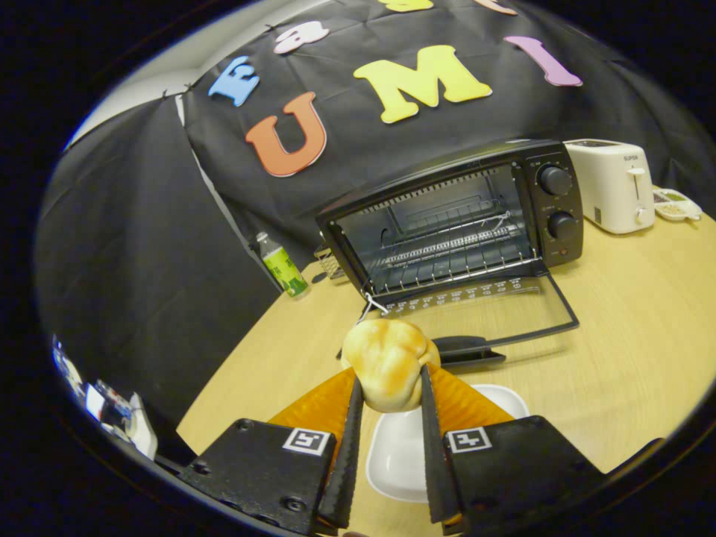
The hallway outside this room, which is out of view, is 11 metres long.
Is the point at <349, 438> out past 4 inches from the camera? Return JSON.
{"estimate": false}
Depth of the open toaster oven near <453, 220> from the viewer (inches)? Return JSON.
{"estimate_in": 18}
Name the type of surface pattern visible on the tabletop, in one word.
Woodgrain
does the point at <525, 246> sit closer to the lens than the point at <212, 289> does
Return JSON.
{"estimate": true}
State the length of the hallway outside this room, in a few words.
11 metres
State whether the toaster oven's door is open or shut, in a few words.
It is open
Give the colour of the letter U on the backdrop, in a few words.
Orange
How big is the depth gap between the point at <446, 101> and the white dish near <400, 447> (inches)? Return JSON.
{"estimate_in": 13}
